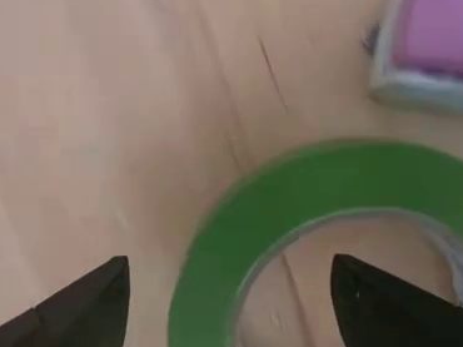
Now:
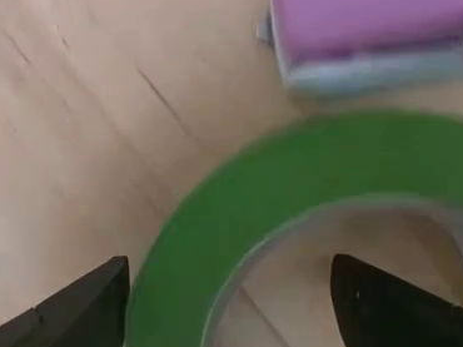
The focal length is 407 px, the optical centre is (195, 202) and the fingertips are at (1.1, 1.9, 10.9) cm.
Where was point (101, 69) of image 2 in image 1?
[228, 23]
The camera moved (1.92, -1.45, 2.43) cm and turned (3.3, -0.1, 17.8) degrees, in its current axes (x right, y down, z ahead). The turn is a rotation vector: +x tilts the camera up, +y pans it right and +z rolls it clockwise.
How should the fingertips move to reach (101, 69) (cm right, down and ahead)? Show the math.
Match in image 1: (228, 23)
Lens distortion: small
Without the rotation = (228, 23) rotated by (-3.3, 0.1, -17.8) degrees = (176, 48)
Disparity in x = 176 - 101 = 75 px
Pixels from centre = 176 - 195 = -19 px
Depth = (focal length * move right - pixels from centre * move ahead) / disparity = (407 * 1.92 - (-19) * 2.43) / 75 = (781.44 - (-46.17)) / 75 = 827.61 / 75 = 11.0 cm
Right of the camera = (x - centre x) * depth / focal length = (101 - 195) * 11.0 / 407 = -2.5 cm
Down from the camera = (y - centre y) * depth / focal length = (69 - 202) * 11.0 / 407 = -3.6 cm
Offset = (right, down, depth) - fingertips = (-2.5, -3.6, 11.0) - (1.1, 1.9, 10.9) = (-3.6, -5.5, 0.1) cm
Between the fingers? no
